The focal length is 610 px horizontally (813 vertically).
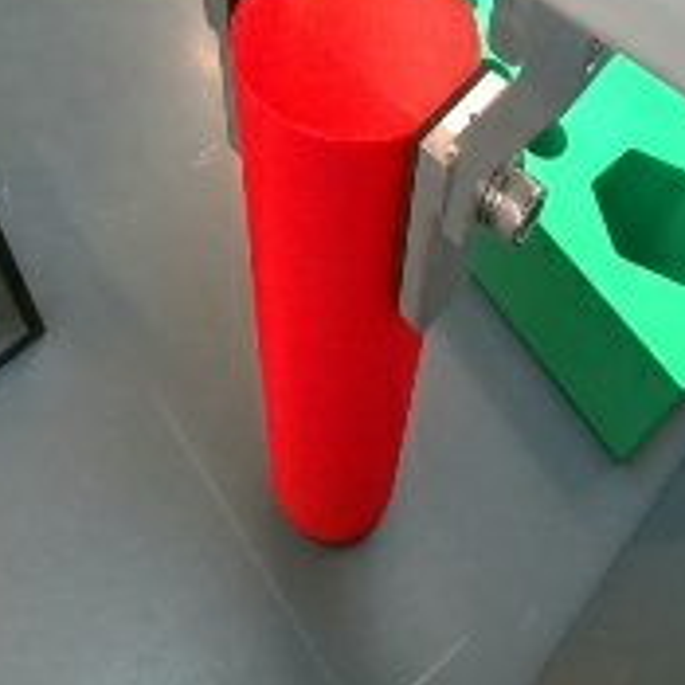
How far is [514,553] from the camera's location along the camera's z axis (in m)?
0.243

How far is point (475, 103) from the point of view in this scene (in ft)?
0.370

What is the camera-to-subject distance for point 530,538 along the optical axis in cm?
24.6

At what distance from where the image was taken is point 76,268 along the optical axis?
0.908ft

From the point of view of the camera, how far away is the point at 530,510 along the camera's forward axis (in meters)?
0.251

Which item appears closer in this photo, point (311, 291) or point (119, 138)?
point (311, 291)

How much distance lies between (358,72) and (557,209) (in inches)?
5.94

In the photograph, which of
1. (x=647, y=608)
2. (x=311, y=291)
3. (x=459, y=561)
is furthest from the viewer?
(x=459, y=561)

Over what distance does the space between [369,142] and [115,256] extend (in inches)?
7.90

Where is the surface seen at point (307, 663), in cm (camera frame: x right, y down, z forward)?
(-1.3, 8.6, 22.1)

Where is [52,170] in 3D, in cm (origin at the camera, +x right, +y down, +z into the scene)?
(-14.6, -6.5, 29.9)

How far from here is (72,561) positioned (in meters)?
0.226

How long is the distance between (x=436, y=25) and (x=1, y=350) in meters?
0.211

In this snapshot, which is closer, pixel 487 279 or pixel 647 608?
pixel 647 608

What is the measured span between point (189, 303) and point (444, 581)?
0.141m

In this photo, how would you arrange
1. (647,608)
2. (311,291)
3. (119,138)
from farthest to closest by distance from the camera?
(119,138)
(647,608)
(311,291)

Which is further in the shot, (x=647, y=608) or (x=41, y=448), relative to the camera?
(x=41, y=448)

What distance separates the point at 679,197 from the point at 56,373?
27.5cm

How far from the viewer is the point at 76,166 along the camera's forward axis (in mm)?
301

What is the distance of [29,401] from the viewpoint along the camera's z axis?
0.249 meters

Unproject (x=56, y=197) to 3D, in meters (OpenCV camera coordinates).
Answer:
(-0.141, -0.054, 0.292)

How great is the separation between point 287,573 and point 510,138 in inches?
6.30

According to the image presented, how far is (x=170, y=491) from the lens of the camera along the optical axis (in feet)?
0.788
